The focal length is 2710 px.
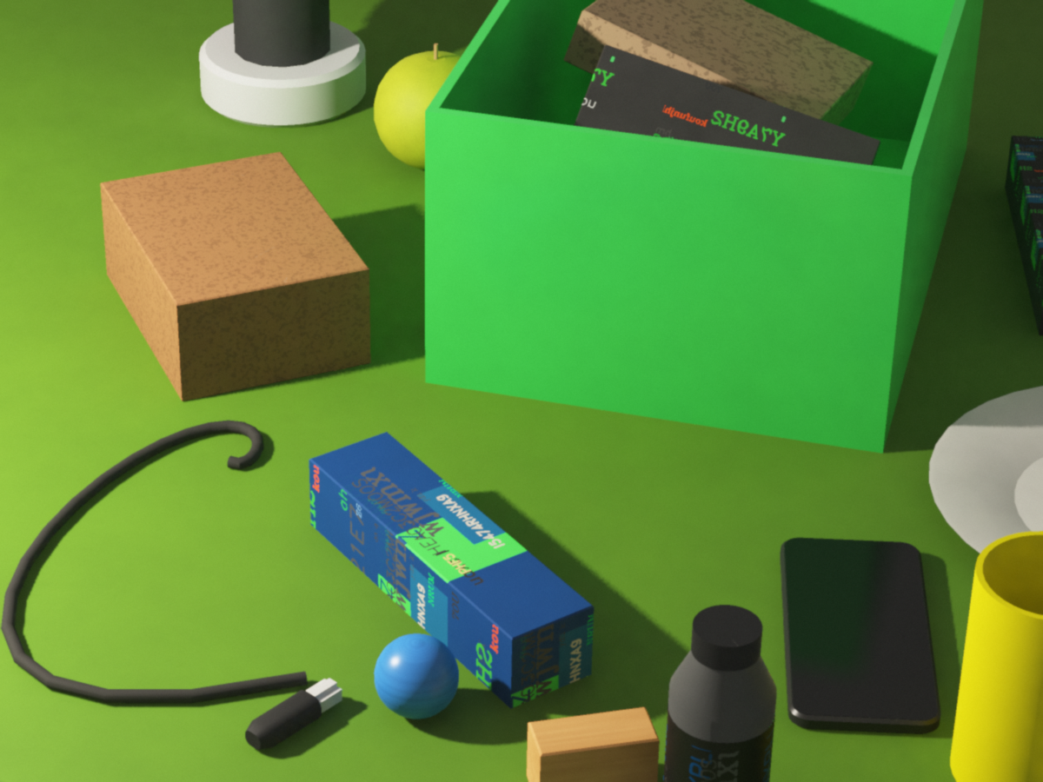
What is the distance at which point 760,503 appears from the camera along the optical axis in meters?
1.44

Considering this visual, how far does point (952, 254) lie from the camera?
1671mm

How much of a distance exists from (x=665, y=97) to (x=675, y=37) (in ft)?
0.33

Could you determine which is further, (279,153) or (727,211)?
(279,153)

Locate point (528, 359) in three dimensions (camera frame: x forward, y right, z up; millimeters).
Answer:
(1508, 4, 18)

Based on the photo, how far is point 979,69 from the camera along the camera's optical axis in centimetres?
189.7

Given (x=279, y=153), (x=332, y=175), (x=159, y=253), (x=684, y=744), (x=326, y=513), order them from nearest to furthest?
(x=684, y=744) < (x=326, y=513) < (x=159, y=253) < (x=279, y=153) < (x=332, y=175)

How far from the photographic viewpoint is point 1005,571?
1230 millimetres

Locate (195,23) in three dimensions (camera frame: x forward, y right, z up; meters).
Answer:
(1.939, -0.233, 0.262)

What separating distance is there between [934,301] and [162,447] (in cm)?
47.5

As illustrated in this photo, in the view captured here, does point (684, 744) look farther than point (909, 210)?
No

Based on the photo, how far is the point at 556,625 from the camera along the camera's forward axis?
1278 mm

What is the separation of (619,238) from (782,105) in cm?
17.1

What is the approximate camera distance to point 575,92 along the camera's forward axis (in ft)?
5.87

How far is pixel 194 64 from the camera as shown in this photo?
6.174 feet

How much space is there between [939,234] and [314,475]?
47.1 cm

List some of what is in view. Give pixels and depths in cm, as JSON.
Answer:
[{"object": "box", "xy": [727, 50], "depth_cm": 161.0}]

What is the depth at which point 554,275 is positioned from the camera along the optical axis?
147.6 centimetres
